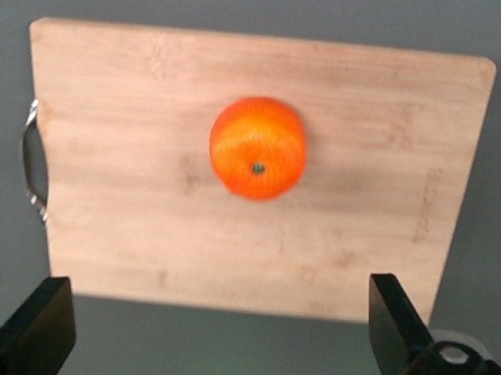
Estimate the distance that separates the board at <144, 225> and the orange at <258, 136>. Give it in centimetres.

15.2 centimetres.

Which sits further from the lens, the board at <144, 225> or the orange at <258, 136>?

The board.

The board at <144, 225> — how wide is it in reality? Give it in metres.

0.326 metres.

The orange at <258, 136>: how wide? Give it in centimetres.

6.3 centimetres.

